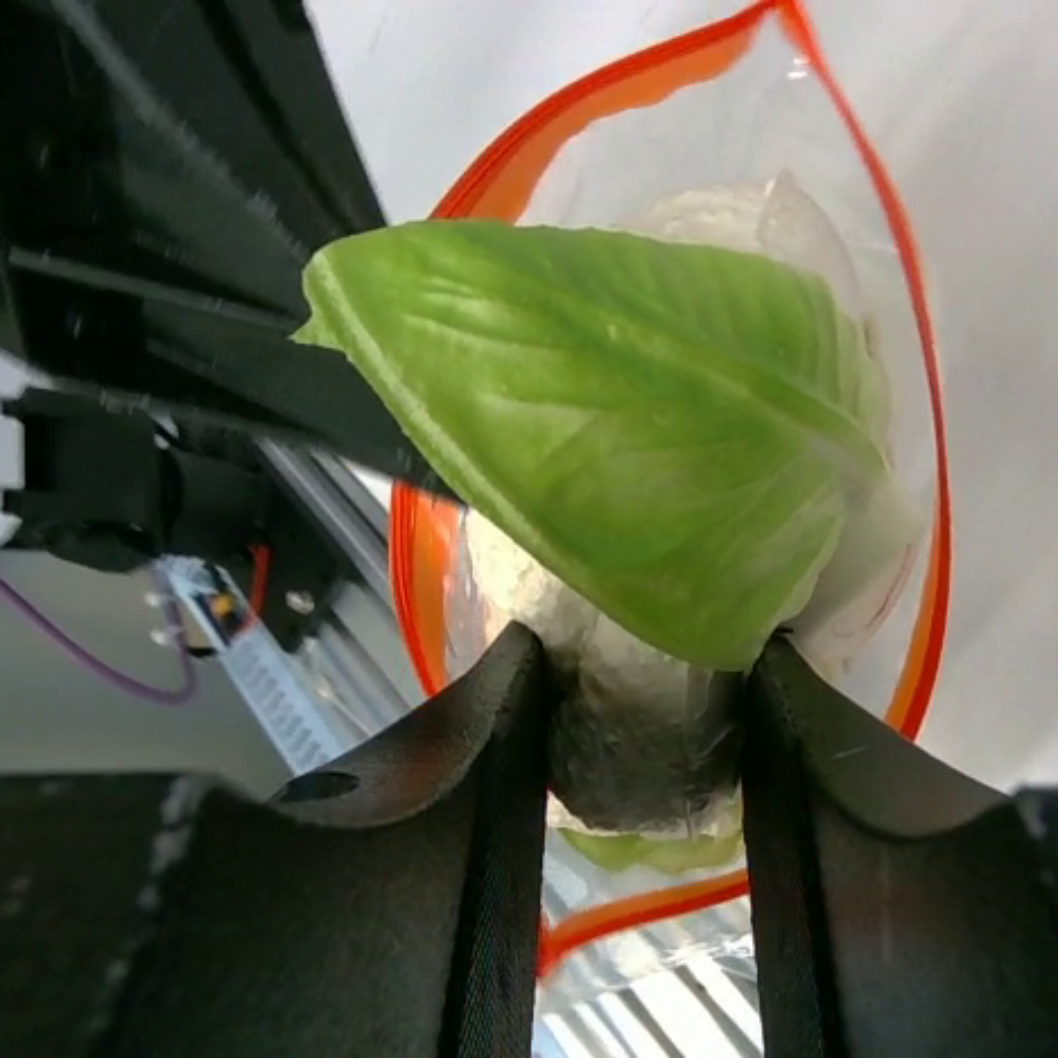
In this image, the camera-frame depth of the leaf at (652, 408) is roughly 4.3in.
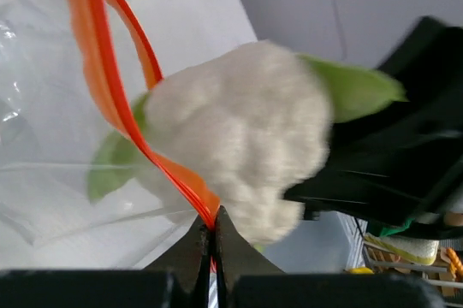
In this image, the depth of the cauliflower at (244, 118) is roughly 5.7in.
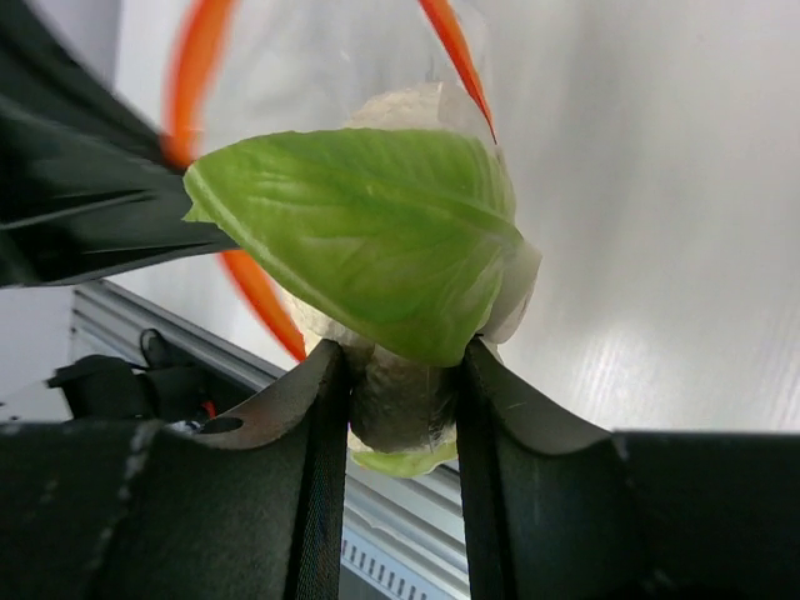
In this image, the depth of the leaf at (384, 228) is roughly 4.0in.
